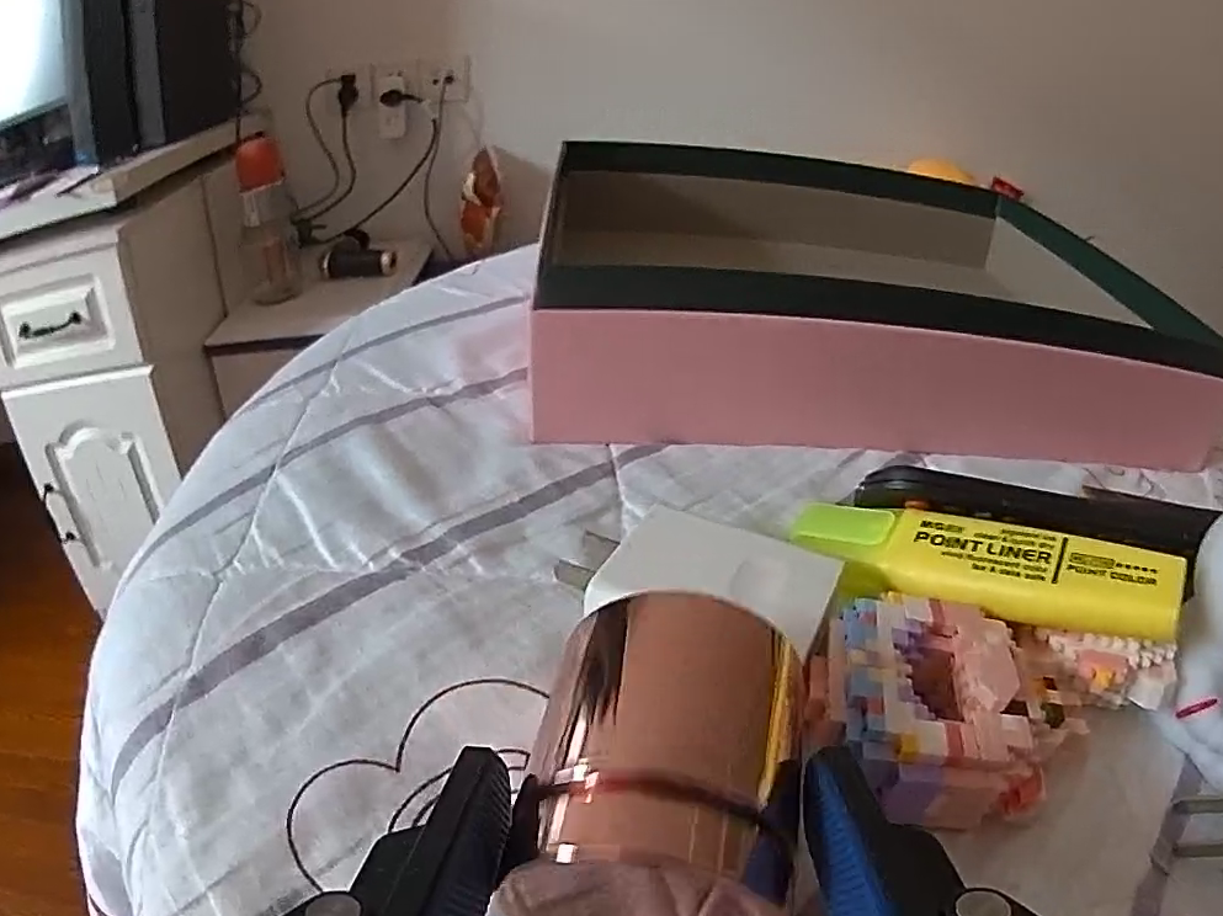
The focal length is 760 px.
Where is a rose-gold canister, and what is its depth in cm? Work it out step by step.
Pixel: (664, 762)
Endpoints: (532, 776), (795, 791)
Size in pixels = sqrt((795 - 532)^2 + (791 - 776)^2) = 263 px
Actual size ≈ 3.7 cm
Depth = focal length * actual size / size in pixels = 760 * 3.7 / 263 = 10.7 cm
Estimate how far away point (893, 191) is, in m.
0.395
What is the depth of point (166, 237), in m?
0.776
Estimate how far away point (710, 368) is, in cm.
22.4
